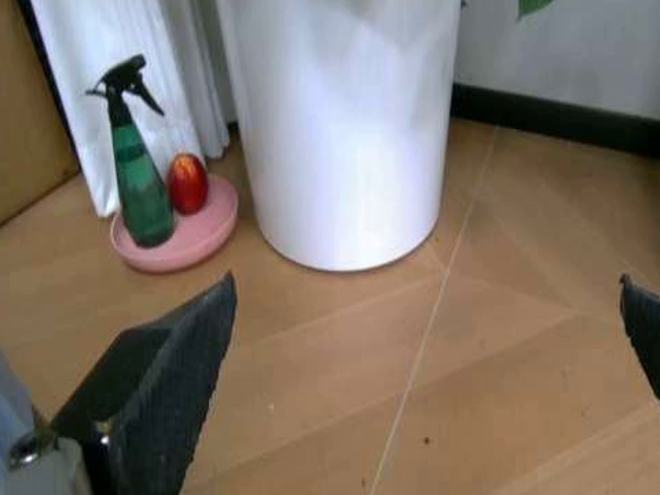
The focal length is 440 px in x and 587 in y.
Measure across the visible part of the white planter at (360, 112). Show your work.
Actual size ≈ 32.5 cm
Edges: (238, 112), (448, 112)
Size in the image = 448 − 238 = 210 px
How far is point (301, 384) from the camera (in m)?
0.589
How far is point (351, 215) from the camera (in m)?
0.667
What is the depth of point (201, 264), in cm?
74.2
